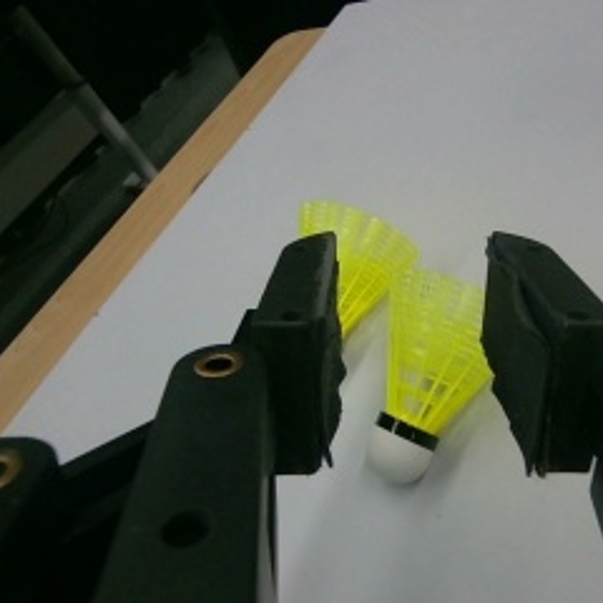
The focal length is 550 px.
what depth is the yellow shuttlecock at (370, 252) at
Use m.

0.258 m

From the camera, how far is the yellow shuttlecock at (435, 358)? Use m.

0.211 m

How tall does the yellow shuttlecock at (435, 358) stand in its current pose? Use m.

0.057 m

